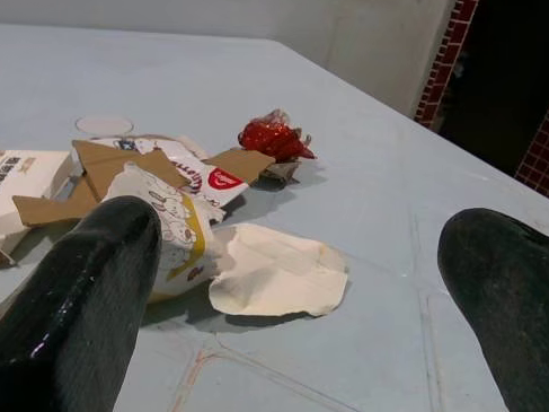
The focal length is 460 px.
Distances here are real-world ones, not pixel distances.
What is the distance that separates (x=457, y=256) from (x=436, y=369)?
153mm

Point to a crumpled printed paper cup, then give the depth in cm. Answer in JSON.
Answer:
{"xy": [176, 231], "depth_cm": 20.6}

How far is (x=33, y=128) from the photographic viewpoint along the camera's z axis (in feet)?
1.217

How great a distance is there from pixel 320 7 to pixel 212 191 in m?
0.695

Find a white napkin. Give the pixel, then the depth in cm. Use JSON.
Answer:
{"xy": [277, 271], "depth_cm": 25.3}

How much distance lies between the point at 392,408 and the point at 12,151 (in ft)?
0.900

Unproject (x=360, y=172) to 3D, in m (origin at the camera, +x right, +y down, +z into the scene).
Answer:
(0.078, -0.031, 0.414)

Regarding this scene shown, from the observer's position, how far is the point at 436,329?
251 mm

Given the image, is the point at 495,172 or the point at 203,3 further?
the point at 203,3

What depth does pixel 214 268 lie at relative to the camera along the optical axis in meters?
0.224

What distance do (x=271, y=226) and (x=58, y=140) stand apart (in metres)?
0.190

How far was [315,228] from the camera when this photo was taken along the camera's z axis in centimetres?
31.8

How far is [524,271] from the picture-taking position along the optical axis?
0.248 ft

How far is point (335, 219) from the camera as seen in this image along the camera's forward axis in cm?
33.4

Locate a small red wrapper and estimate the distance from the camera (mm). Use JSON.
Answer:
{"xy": [275, 138], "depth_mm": 354}

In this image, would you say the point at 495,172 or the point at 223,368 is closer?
the point at 223,368

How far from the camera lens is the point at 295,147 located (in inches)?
14.02

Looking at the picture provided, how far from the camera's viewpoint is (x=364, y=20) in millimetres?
929

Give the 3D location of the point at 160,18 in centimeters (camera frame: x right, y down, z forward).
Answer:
(-20.3, -33.4, 79.6)

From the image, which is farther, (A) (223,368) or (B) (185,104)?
(B) (185,104)
